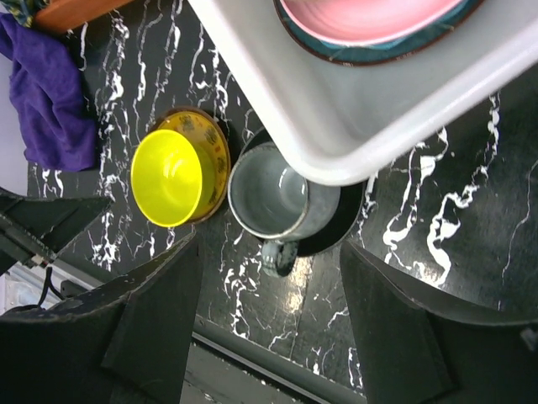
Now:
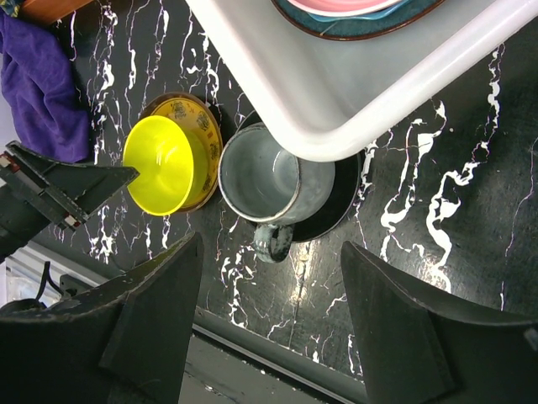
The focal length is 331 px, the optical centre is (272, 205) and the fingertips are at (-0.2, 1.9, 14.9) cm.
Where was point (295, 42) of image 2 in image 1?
[304, 64]
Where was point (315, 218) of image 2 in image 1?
[320, 234]
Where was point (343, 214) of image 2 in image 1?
[347, 231]
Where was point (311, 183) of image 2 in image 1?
[317, 202]
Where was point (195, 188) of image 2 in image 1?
[202, 201]
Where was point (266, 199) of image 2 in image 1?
[273, 215]
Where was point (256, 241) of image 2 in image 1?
[263, 256]
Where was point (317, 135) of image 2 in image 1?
[327, 159]
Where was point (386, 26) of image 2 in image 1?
[393, 54]
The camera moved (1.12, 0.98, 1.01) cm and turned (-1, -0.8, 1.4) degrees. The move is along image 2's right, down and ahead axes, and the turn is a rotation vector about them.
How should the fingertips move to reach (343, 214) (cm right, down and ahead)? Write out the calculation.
Match in image 1: (347, 231)
Lens distortion: small
Without the rotation = (347, 231) rotated by (1, 0.8, -1.4) degrees = (352, 223)
Shift in x = 352 - 343 = 9 px, too small to triangulate
Estimated depth ~ 31.5 cm
Right of the camera = (x - centre x) * depth / focal length = (343 - 272) * 31.5 / 331 = 6.8 cm
Down from the camera = (y - centre y) * depth / focal length = (214 - 205) * 31.5 / 331 = 0.9 cm
From the fingertips = (right, down, depth) - fingertips = (6.8, 0.9, 31.5) - (-0.2, 1.9, 14.9) = (7.0, -1.0, 16.6) cm
If I closed now, would that point be between the fingertips? no
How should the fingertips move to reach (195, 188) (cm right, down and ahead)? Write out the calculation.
Match in image 1: (202, 201)
Lens distortion: small
Without the rotation = (202, 201) rotated by (1, 0.8, -1.4) degrees = (207, 197)
Shift in x = 207 - 195 = 12 px
Pixels from centre = 207 - 272 = -65 px
Depth = (focal length * move right - pixels from centre * move ahead) / shift = (331 * 1.12 - (-65) * 1.01) / 12 = (370.72 - (-65.65)) / 12 = 436.37 / 12 = 36.4 cm
Right of the camera = (x - centre x) * depth / focal length = (195 - 272) * 36.4 / 331 = -8.5 cm
Down from the camera = (y - centre y) * depth / focal length = (188 - 205) * 36.4 / 331 = -1.9 cm
From the fingertips = (right, down, depth) - fingertips = (-8.5, -1.9, 36.4) - (-0.2, 1.9, 14.9) = (-8.3, -3.8, 21.5) cm
If I closed now, would that point be between the fingertips? no
